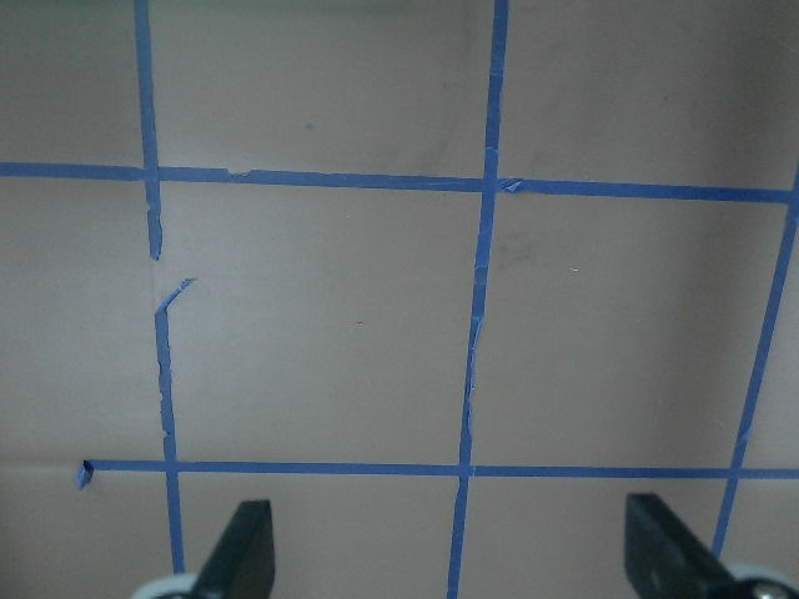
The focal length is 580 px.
(1) Which way is the blue tape grid at (154, 174), left or right of the gripper jaws? Answer in a sentence.
Solution: In this image, the blue tape grid at (154, 174) sits on the gripper's left.
(2) Estimate depth: the blue tape grid at (154, 174). I need it in mm. Answer in a sentence.
Solution: The blue tape grid at (154, 174) sits 415 mm from the camera.
(3) Determine the vertical component, in the gripper camera image, of the blue tape grid at (154, 174)'s offset from the gripper's pointing line. I need it in mm. Answer in a sentence.
Solution: Measured in the wrist cam image, the blue tape grid at (154, 174)'s vertical distance from the end effector's aim line is 122 mm up.
